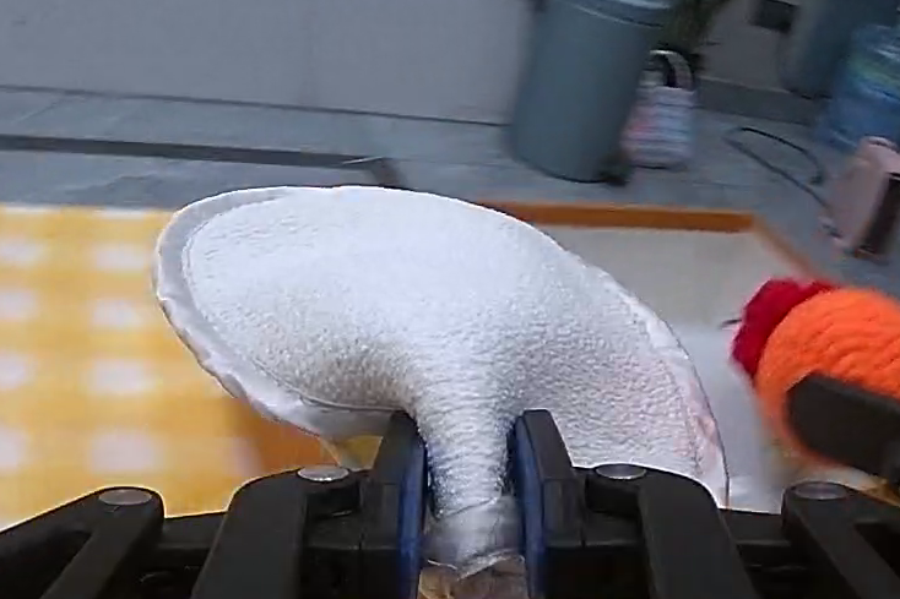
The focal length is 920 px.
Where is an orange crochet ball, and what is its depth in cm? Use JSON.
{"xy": [855, 336], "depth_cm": 18.8}
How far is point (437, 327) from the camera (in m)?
0.15
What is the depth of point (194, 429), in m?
0.41
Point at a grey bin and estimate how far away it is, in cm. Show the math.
Location: (596, 31)
Endpoints: (531, 52), (636, 91)
Size in the image = √((636 - 531)² + (91 - 52)²) = 112 px
Actual size ≈ 22.1 cm
Depth = focal length · actual size / size in the image = 920 · 22.1 / 112 = 181.5 cm
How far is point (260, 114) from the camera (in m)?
1.75
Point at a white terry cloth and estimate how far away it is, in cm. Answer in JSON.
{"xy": [337, 308], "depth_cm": 16.2}
